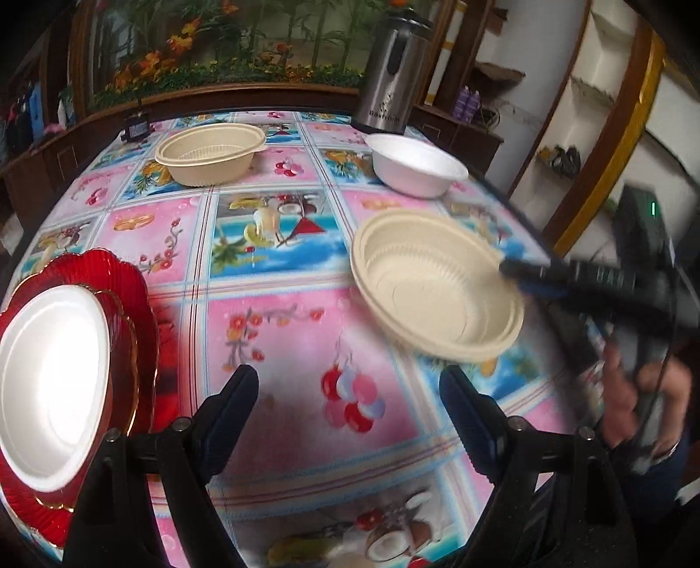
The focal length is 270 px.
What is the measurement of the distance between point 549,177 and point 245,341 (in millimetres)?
1518

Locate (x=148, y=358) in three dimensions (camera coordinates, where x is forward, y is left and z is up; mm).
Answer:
(111, 107, -34)

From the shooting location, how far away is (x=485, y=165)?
1.453m

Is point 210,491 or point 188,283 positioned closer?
point 210,491

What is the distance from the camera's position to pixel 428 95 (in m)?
1.263

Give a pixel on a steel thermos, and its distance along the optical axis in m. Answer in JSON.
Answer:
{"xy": [390, 70], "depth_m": 0.378}

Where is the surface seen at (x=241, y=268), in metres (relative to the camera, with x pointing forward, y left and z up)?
(0.209, 0.089, 0.022)

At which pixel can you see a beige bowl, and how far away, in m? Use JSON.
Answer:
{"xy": [438, 284], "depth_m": 0.235}

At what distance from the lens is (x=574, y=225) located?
0.933 metres

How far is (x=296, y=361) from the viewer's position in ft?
0.556

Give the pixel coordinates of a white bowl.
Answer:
(416, 164)

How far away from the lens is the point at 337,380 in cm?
16.8

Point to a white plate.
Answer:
(48, 385)

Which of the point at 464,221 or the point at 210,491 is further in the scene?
the point at 464,221

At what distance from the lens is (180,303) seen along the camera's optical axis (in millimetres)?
175

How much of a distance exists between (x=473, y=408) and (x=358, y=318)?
0.129m

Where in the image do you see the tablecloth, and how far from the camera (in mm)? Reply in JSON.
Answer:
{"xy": [280, 332], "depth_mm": 181}

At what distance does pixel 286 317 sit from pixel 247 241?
90 mm

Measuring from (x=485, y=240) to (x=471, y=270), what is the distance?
4.95 inches

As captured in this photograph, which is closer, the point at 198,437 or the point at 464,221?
the point at 198,437

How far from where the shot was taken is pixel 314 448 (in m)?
0.136

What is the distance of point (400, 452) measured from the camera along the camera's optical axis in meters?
0.142
